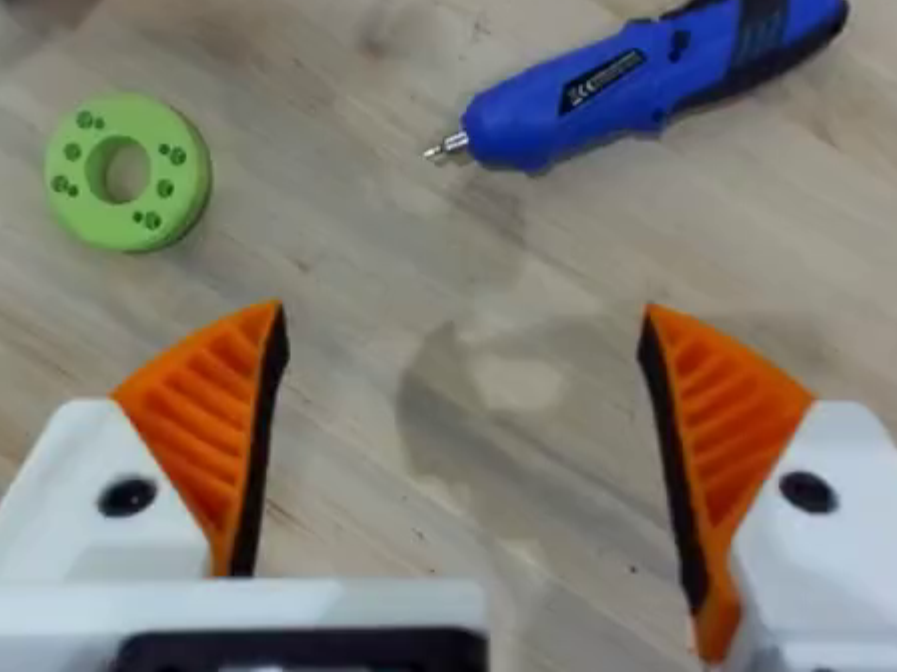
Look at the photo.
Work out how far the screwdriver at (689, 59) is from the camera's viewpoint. 368 millimeters.
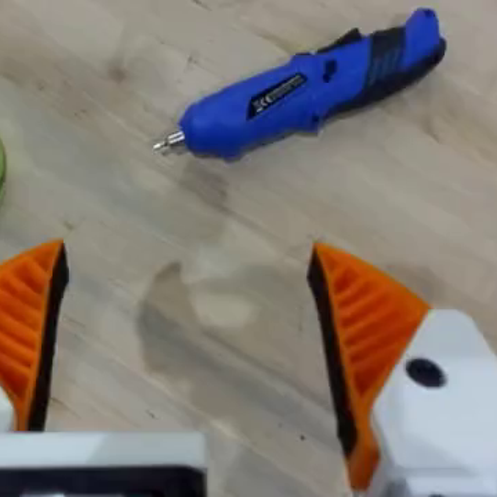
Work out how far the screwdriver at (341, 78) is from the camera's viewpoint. 366 millimeters.
